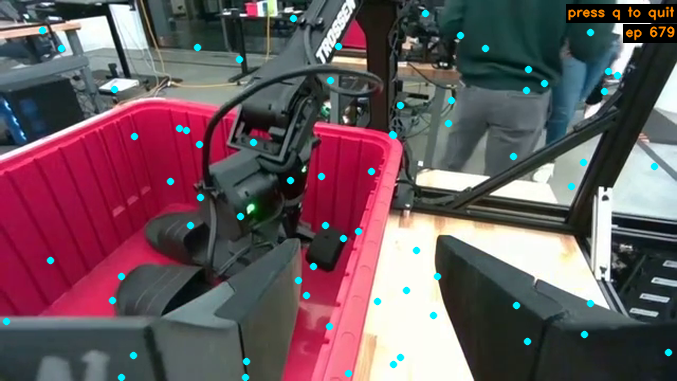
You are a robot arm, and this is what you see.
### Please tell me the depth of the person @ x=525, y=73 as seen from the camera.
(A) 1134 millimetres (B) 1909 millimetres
A

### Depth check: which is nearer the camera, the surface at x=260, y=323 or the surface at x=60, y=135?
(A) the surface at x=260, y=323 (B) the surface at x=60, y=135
A

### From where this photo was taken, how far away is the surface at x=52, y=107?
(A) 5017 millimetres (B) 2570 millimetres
B

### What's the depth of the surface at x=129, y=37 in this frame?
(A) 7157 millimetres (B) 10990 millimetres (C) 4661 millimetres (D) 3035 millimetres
C

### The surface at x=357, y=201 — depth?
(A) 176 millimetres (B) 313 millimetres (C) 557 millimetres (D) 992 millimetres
C

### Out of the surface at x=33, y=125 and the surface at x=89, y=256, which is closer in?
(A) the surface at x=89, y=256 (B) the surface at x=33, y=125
A

